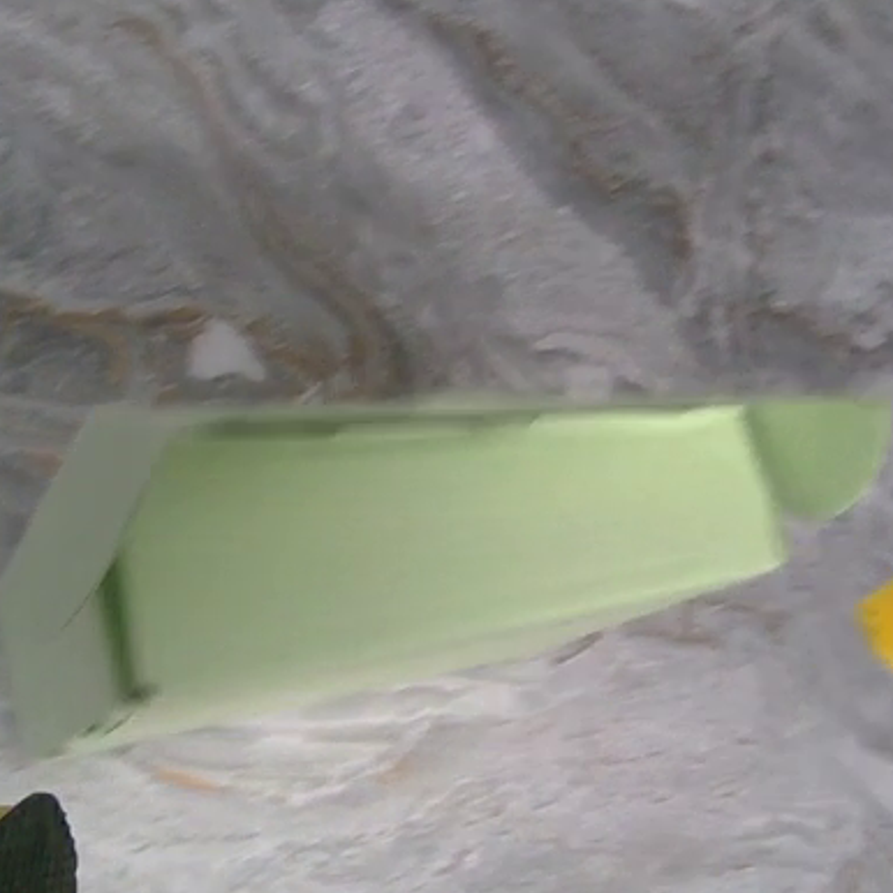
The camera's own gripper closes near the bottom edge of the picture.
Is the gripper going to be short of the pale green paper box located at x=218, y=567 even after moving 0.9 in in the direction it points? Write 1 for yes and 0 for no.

1

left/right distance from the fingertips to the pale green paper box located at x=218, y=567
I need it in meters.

Left: 0.044 m.

